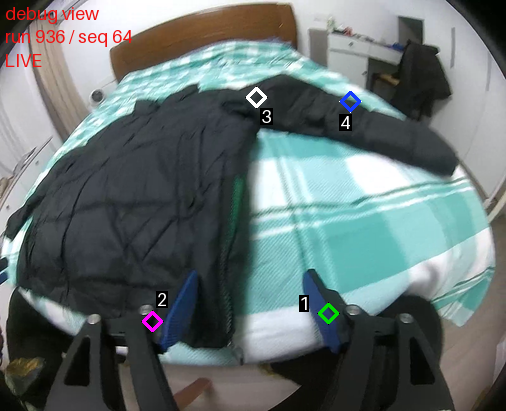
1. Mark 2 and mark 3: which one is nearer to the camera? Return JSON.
{"value": "mark 2"}
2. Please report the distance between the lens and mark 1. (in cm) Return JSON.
{"value_cm": 7.4}
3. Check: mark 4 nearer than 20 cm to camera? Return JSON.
{"value": false}
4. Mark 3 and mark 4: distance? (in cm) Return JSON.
{"value_cm": 18.9}
